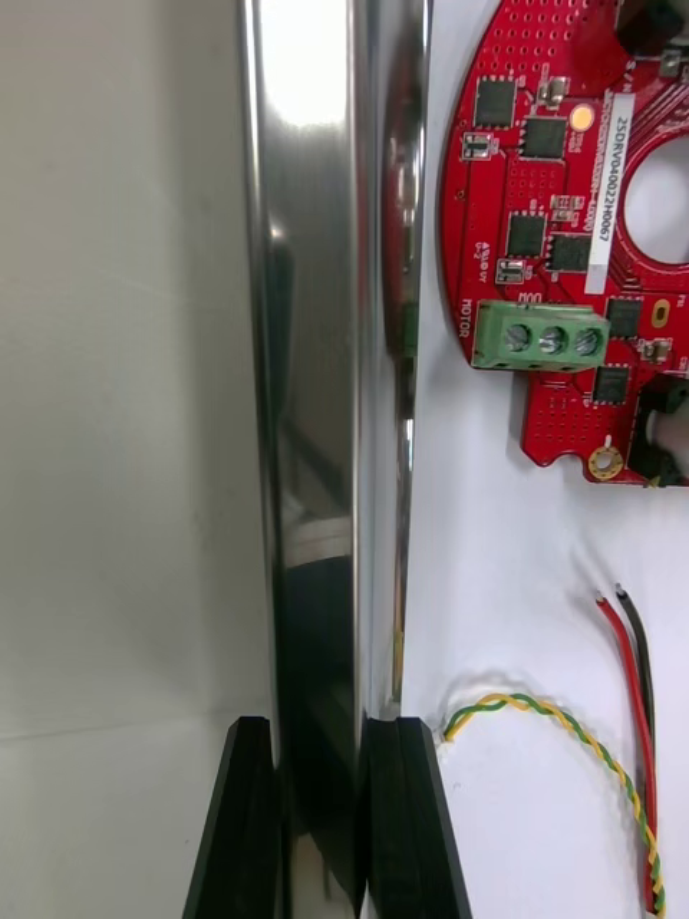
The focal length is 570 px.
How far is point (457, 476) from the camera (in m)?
0.100
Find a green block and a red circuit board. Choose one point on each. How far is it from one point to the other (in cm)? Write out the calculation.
Green block: at (501, 336), depth: about 8.4 cm
Red circuit board: at (477, 208), depth: about 8.6 cm
Difference in the image plane: about 2.0 cm
Depth difference = 8.6 - 8.4 = 0.2 cm
Distance = sqrt(difference in the image plane^2 + depth difference^2) = sqrt(2.0^2 + 0.2^2) = 2.0 cm
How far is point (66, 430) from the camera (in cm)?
9.0
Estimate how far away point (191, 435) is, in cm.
9.3
